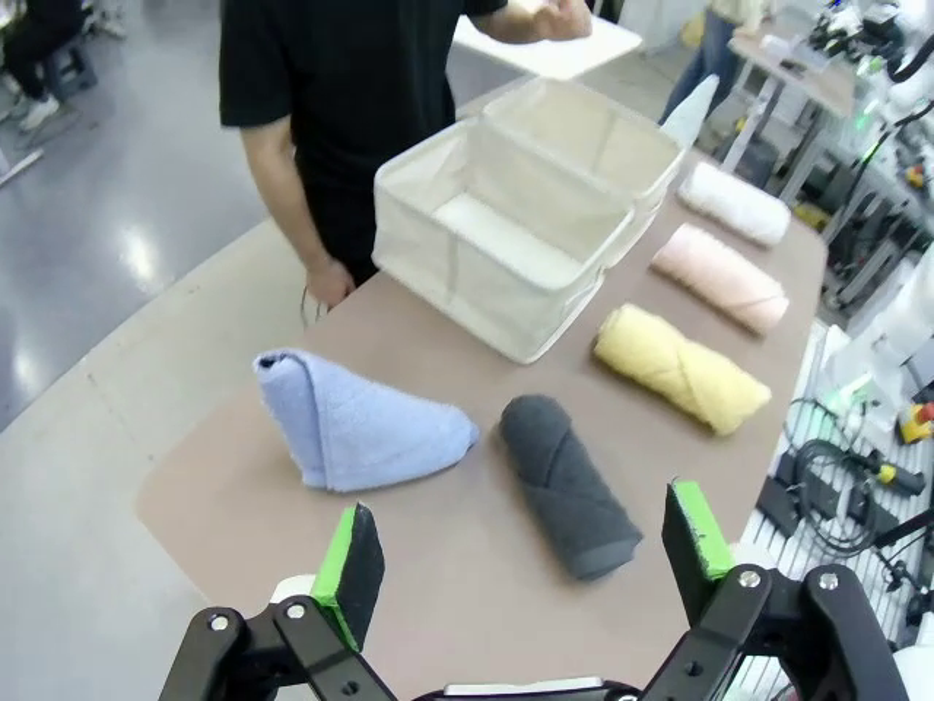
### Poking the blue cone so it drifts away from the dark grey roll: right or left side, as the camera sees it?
Right.

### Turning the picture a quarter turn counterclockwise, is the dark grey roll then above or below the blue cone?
Above.

